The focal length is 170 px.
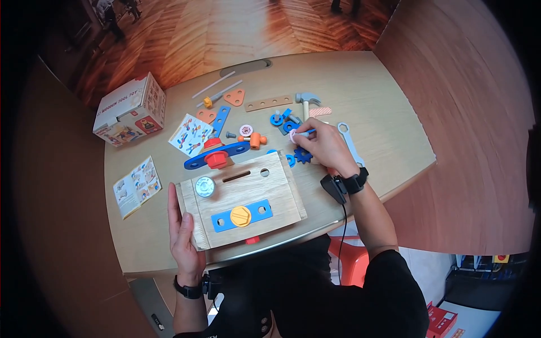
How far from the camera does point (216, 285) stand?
0.267 metres

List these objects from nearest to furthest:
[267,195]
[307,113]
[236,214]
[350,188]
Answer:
[236,214] < [267,195] < [350,188] < [307,113]

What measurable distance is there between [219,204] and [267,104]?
0.315 m

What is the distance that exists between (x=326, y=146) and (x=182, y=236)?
301 millimetres

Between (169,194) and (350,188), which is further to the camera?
(350,188)

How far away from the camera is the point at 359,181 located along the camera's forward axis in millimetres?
303

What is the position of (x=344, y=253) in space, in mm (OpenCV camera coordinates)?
(363, 444, 784)

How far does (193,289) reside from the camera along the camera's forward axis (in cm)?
24.5

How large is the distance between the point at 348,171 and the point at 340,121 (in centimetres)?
21.5

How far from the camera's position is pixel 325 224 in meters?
0.399

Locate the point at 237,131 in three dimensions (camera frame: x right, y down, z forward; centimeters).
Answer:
(-10.0, -9.9, 43.3)

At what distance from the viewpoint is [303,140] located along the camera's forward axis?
1.167 ft

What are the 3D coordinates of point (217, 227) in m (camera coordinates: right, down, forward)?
(-0.095, 0.094, 0.259)

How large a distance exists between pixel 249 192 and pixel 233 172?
0.142ft

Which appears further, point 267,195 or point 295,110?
point 295,110

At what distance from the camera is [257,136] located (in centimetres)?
42.2

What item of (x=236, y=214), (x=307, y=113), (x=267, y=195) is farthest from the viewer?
(x=307, y=113)

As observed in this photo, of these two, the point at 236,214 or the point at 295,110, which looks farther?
the point at 295,110

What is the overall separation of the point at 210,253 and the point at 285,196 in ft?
0.798

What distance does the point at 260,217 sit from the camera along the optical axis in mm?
270

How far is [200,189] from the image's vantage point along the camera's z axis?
0.277m

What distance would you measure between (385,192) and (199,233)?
0.480 metres

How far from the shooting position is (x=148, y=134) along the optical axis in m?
0.417
